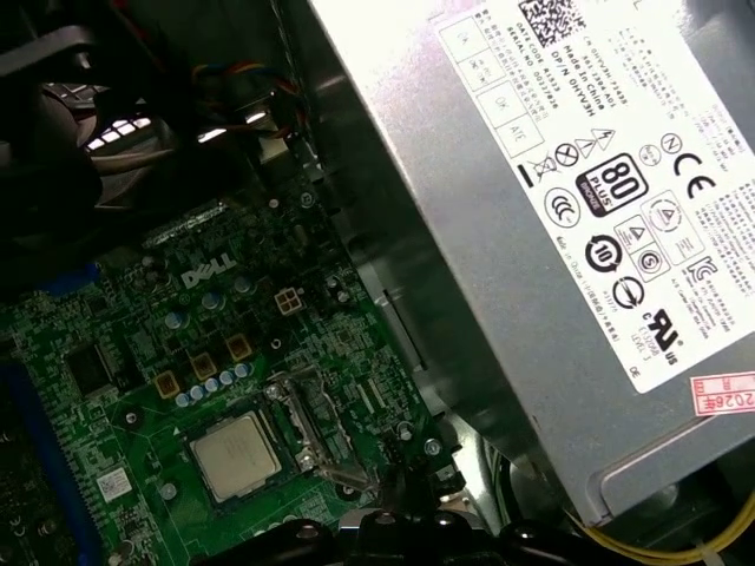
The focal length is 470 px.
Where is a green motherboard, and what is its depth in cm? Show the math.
Position in the image: (227, 392)
Opposite edges: (67, 461), (379, 318)
Size in pixels = √((379 − 67)² + (461 − 318)²) = 343 px
Real size ≈ 15.9 cm
Depth = focal length × real size ÷ size in pixels = 470 × 15.9 ÷ 343 = 21.8 cm
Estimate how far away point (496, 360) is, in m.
0.084
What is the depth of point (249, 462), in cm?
21.1
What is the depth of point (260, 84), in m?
0.181
